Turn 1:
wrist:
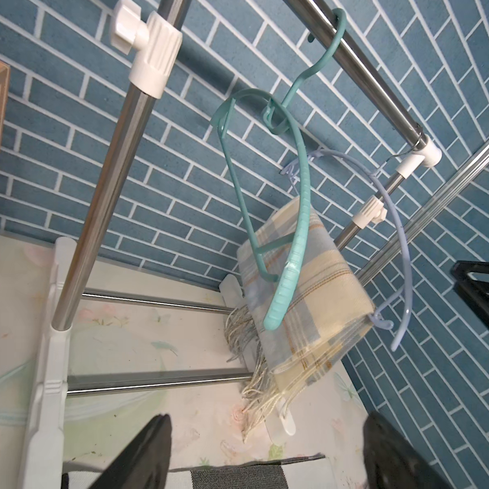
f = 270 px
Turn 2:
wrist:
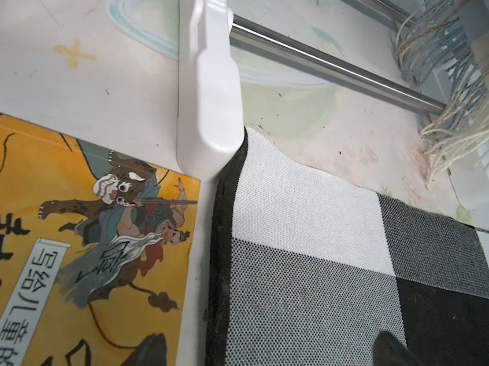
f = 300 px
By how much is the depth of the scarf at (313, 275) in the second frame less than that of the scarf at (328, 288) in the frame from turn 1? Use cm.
19

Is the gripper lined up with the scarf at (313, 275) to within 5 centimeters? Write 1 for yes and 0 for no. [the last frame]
0

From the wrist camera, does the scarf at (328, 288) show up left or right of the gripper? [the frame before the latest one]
right

